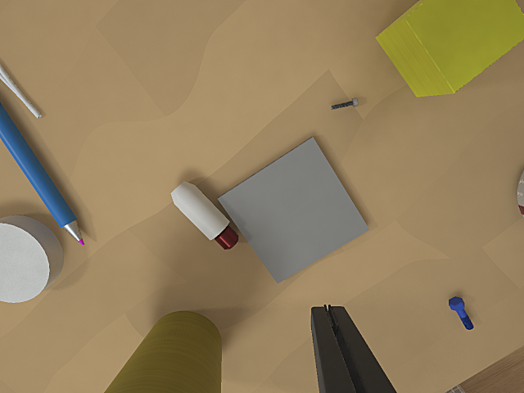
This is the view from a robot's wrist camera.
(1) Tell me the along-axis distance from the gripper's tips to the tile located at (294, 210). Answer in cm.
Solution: The tile located at (294, 210): 10.2 centimetres.
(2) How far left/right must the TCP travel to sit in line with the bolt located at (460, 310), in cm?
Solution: I'd say 12.3 centimetres right.
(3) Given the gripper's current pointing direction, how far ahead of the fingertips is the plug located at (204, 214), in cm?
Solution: Estimated 9.1 centimetres.
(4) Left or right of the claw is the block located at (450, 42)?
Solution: That's right.
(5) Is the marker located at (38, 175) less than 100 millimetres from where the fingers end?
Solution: nope
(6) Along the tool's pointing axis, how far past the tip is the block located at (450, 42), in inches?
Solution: 2.4 inches forward.
